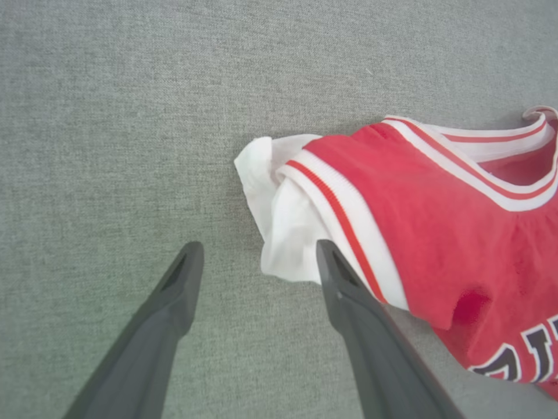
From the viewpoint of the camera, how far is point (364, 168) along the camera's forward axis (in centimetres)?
12.0

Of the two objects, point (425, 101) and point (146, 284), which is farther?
point (425, 101)

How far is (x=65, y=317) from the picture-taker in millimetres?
116

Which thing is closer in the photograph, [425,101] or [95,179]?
[95,179]

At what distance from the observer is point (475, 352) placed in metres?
0.139

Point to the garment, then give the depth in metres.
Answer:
(445, 232), 0.127 metres

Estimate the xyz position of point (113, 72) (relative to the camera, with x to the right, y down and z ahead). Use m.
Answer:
(-0.077, -0.064, 0.126)

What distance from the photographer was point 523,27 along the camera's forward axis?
24.1 cm

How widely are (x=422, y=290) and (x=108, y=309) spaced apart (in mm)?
134

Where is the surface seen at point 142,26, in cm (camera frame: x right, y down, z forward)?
(-6.7, -9.0, 13.3)

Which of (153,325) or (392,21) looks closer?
(153,325)

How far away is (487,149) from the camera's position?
17.8cm

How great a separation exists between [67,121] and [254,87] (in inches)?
3.52

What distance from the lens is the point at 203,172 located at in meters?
0.136

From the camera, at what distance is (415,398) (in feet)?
0.183

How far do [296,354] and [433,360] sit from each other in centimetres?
9.5

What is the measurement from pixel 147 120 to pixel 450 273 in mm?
153

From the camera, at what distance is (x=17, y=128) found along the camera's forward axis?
0.112m
